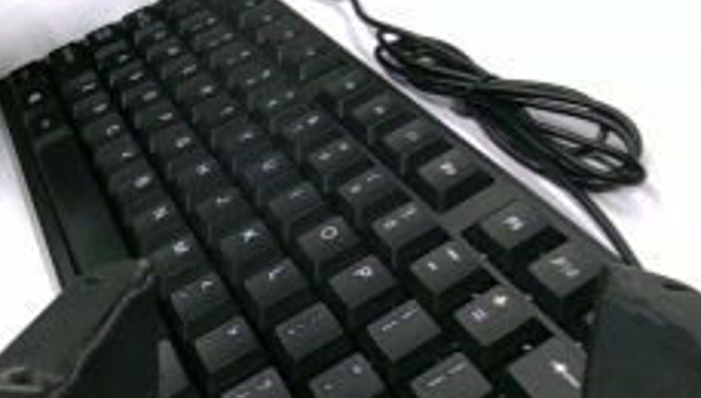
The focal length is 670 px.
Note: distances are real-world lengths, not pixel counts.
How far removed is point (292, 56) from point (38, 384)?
8.09 inches

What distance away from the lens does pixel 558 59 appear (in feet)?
0.863

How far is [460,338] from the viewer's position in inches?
6.21

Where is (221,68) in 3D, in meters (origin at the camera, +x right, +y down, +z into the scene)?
(-0.050, -0.050, 0.260)

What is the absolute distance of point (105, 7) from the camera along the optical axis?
363 mm

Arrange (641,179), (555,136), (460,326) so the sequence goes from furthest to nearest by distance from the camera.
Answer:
(555,136)
(641,179)
(460,326)

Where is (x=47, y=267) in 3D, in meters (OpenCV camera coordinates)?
(-0.105, 0.024, 0.223)

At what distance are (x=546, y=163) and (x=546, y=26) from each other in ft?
0.300

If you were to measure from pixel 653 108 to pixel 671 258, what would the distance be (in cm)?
6.9

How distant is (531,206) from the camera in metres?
0.183

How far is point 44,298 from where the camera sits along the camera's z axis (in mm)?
213

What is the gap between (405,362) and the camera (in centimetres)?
15.4

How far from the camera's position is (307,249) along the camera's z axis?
0.183 m

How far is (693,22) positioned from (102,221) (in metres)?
0.229

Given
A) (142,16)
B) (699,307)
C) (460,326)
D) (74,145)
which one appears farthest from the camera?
(142,16)

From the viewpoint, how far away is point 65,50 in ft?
0.988

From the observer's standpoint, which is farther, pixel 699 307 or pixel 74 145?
pixel 74 145

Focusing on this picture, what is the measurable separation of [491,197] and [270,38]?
12.3 centimetres

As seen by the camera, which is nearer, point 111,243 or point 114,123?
point 111,243

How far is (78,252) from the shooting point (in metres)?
0.204

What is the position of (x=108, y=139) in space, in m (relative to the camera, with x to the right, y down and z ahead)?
(-0.089, -0.022, 0.242)

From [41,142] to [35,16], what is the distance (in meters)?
0.156

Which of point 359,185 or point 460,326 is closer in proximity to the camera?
point 460,326
